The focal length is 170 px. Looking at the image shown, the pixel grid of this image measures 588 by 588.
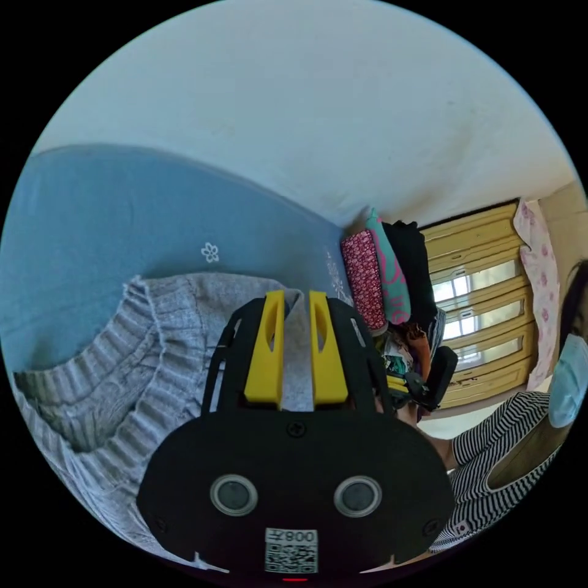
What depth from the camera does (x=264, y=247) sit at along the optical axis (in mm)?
293

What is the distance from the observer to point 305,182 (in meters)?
0.382

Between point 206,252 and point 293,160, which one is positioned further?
point 293,160

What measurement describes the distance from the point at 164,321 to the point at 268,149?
12.65 inches

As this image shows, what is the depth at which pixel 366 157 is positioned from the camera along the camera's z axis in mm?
320

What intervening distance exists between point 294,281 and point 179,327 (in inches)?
9.52

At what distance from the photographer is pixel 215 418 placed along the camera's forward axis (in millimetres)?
48

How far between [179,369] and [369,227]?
2.375 ft

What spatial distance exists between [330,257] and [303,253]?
0.633 ft

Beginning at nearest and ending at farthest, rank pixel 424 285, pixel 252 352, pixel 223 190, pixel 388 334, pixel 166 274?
pixel 252 352
pixel 166 274
pixel 223 190
pixel 424 285
pixel 388 334

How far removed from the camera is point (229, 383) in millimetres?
65

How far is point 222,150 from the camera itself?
0.208 m

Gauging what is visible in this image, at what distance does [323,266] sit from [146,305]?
454mm

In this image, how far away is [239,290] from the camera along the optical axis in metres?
0.210

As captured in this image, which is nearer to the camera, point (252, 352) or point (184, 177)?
point (252, 352)

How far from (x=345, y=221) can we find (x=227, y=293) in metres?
0.724

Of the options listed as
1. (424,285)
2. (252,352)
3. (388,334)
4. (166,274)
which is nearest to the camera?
(252,352)

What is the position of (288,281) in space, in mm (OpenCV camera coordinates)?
(-16, -33, 331)

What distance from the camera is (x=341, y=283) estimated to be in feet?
1.999

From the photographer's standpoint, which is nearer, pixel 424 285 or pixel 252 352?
pixel 252 352

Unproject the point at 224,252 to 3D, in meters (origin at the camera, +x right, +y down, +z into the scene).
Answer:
(-0.098, -0.063, 0.217)

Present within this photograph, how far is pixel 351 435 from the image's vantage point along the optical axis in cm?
4.4

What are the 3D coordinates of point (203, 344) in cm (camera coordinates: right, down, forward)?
(-9.5, 4.7, 15.8)
